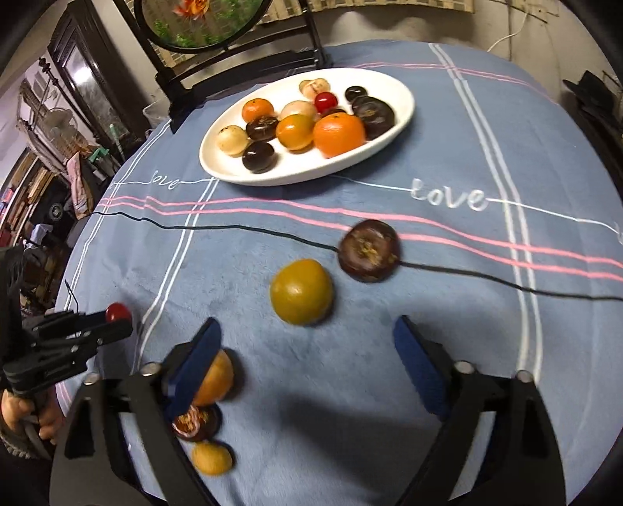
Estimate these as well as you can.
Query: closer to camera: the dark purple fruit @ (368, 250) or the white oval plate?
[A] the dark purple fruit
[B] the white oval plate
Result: [A] the dark purple fruit
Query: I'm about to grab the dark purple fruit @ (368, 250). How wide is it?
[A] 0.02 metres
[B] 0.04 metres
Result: [B] 0.04 metres
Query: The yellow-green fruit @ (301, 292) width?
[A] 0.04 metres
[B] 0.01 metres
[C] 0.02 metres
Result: [A] 0.04 metres
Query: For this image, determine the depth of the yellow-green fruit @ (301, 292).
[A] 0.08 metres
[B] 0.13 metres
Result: [B] 0.13 metres
